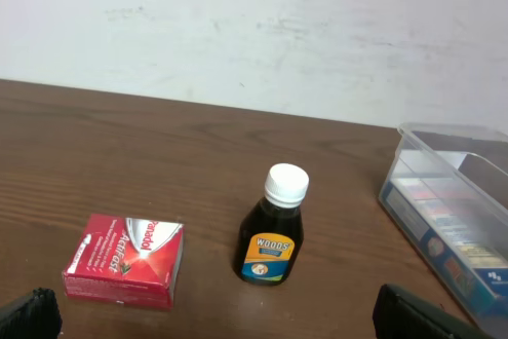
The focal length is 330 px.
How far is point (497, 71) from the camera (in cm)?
53.5
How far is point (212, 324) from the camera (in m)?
0.266
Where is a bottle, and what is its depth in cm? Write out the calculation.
Location: (271, 235)
Edges: (245, 218), (302, 230)
Span in the image = sqrt((302 - 245)^2 + (230 - 218)^2) = 58 px
True span ≈ 4.6 cm
Depth = focal length * true span / span in the image = 330 * 4.6 / 58 = 26.2 cm
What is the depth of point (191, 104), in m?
0.601
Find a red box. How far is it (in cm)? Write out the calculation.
Location: (122, 267)
Edges: (75, 254), (178, 266)
Span in the image = sqrt((178 - 75)^2 + (266 - 254)^2) = 104 px
True span ≈ 8.3 cm
Depth = focal length * true span / span in the image = 330 * 8.3 / 104 = 26.3 cm
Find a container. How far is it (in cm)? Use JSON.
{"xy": [458, 189], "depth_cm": 31.8}
